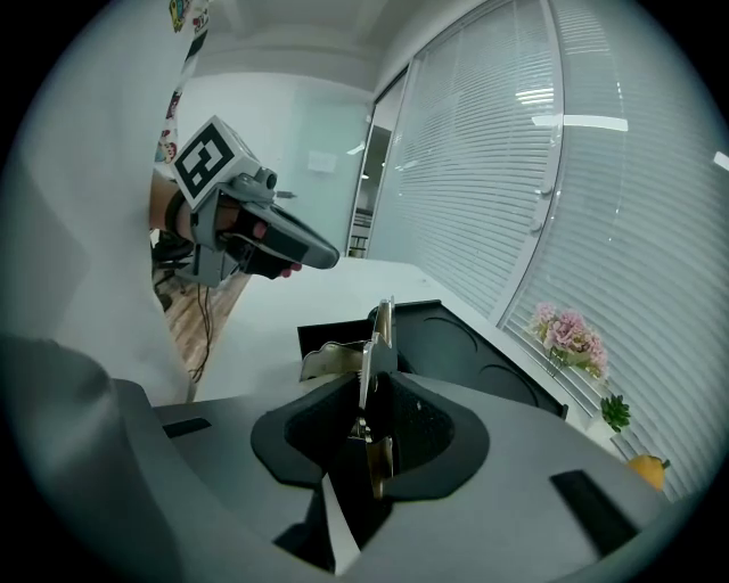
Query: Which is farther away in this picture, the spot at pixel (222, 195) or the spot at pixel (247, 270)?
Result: the spot at pixel (247, 270)
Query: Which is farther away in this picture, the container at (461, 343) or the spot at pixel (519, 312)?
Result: the spot at pixel (519, 312)
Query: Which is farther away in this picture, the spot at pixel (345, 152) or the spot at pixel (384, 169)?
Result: the spot at pixel (345, 152)
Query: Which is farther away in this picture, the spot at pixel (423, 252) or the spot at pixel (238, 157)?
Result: the spot at pixel (423, 252)
